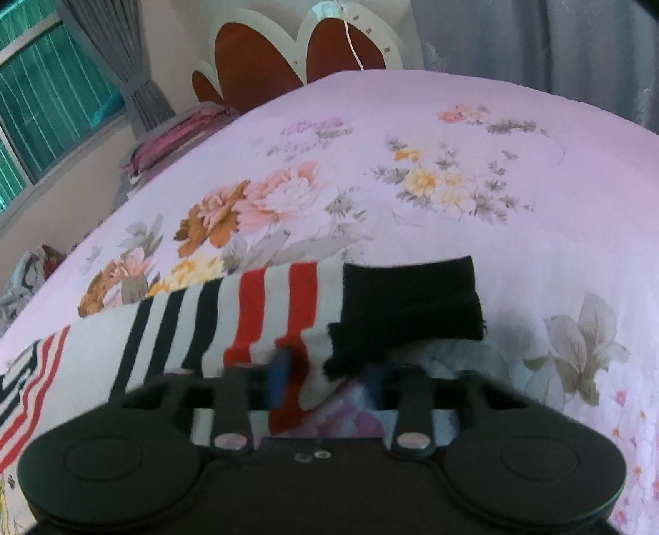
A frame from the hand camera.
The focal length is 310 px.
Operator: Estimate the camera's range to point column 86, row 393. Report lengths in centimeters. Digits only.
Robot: 19.0
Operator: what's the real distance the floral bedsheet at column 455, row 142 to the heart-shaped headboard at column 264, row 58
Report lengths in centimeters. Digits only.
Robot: 98.1
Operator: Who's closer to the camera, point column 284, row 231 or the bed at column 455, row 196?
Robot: bed at column 455, row 196
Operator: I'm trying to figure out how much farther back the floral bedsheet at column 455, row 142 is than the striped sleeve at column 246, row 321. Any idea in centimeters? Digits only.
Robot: 7.6
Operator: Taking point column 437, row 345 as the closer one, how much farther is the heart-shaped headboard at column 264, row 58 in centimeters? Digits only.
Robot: 78.0
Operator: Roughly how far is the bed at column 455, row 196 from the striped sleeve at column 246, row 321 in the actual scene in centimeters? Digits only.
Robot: 16.5
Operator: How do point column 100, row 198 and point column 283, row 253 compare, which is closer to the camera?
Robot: point column 283, row 253
